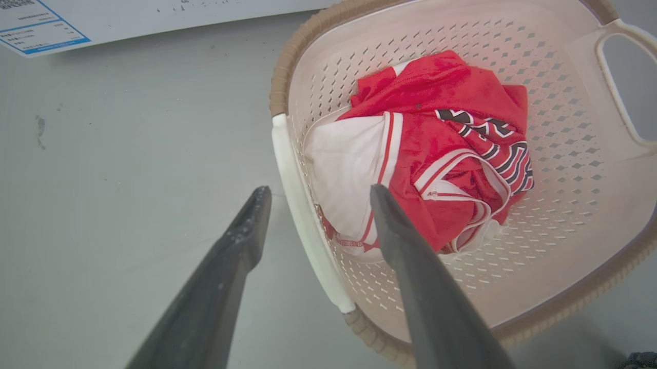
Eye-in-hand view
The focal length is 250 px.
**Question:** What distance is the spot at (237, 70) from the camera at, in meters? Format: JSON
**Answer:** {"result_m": 0.329}

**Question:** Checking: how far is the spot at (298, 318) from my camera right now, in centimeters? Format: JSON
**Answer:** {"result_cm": 29.3}

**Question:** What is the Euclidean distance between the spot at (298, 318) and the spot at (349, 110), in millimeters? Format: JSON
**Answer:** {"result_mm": 249}

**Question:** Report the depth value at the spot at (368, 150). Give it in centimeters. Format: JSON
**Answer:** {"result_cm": 26.3}

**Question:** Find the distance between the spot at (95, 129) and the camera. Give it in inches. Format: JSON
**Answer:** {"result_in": 12.0}

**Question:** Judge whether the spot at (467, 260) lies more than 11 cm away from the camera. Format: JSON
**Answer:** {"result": true}

